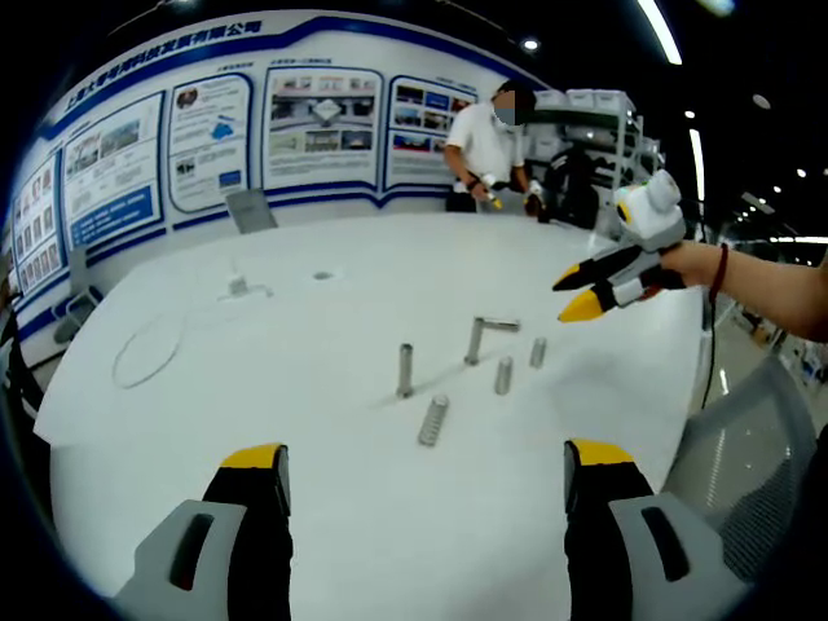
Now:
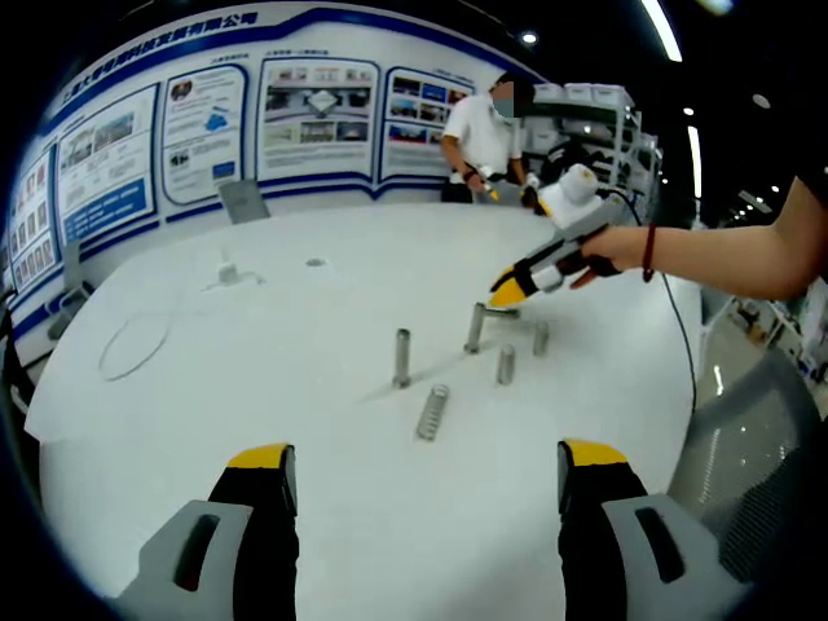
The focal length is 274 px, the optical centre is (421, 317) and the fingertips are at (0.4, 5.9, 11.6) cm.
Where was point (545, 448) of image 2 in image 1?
[545, 455]
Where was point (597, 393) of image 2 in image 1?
[592, 402]
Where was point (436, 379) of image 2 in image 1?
[437, 390]
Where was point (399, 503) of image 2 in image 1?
[401, 504]
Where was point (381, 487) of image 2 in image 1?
[384, 489]
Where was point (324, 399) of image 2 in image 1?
[330, 408]
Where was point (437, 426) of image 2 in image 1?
[437, 433]
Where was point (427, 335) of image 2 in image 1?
[428, 348]
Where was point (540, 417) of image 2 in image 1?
[539, 425]
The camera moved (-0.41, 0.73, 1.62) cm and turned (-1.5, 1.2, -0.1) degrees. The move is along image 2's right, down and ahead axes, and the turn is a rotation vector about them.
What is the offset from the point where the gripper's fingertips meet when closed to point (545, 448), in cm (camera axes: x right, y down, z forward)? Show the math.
In image 1: (545, 455)
Lens distortion: too large to triangulate
Estimated depth ≈ 19.4 cm
Right of the camera ≈ 10.4 cm
Down from the camera ≈ 11.0 cm
From the fingertips = (right, down, depth) - fingertips = (10.4, 11.0, 19.4) - (0.4, 5.9, 11.6) = (10.0, 5.1, 7.8) cm
Would closing now pinch that exact spot? no
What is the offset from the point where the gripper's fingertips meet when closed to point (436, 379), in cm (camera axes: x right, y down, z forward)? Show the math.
In image 1: (437, 390)
Lens distortion: small
With the camera's turn undone = (437, 390) rotated by (1.5, -1.2, 0.1) degrees = (431, 382)
Parallax in x = 431 - 436 = -5 px, too small to triangulate
Estimated depth ≈ 26.1 cm
Right of the camera ≈ 1.5 cm
Down from the camera ≈ 6.1 cm
From the fingertips = (right, down, depth) - fingertips = (1.5, 6.1, 26.1) - (0.4, 5.9, 11.6) = (1.1, 0.2, 14.5) cm
Would closing now pinch that exact spot? no
